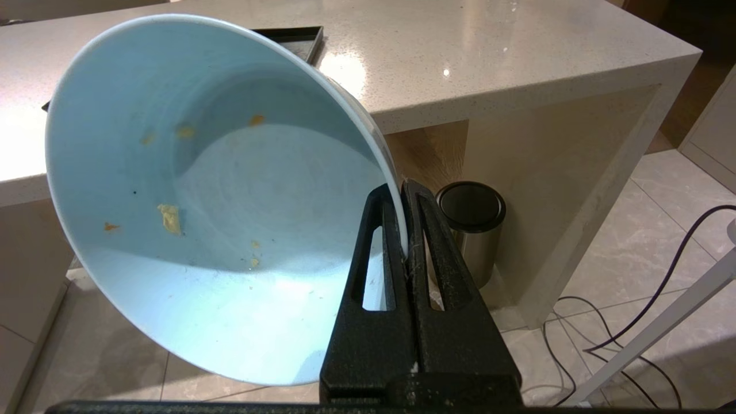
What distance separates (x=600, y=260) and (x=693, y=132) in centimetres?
79.0

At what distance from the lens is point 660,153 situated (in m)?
1.611

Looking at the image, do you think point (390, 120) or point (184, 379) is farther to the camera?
point (184, 379)

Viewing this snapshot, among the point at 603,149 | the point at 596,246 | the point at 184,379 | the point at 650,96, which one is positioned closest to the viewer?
the point at 650,96

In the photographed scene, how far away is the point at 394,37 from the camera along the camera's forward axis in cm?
63.0

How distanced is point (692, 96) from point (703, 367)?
142.9 centimetres

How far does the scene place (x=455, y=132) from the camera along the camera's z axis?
187.1 centimetres

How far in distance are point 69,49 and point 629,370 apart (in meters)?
1.537

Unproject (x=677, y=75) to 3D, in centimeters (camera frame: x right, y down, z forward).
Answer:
(45.3, -19.9, 54.4)

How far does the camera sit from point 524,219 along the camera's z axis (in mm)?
1025

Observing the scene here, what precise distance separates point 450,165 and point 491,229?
73.4cm

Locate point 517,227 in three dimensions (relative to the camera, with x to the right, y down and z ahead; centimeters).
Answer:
(42.7, 5.2, 108.0)

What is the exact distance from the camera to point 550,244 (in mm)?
928

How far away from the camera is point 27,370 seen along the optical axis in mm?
1105

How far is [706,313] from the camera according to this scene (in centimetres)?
112.8

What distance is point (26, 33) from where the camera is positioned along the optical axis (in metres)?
0.771

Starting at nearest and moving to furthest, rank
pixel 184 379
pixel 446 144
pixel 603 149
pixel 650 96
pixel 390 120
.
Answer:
pixel 390 120, pixel 650 96, pixel 603 149, pixel 184 379, pixel 446 144

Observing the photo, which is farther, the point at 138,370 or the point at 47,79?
the point at 138,370

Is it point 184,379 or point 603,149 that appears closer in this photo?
point 603,149

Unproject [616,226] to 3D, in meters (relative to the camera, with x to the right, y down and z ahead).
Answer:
(0.912, 0.060, 1.369)

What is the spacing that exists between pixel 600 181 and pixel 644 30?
10.52 inches

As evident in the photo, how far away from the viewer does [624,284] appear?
3.984 feet

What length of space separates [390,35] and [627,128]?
43.5cm
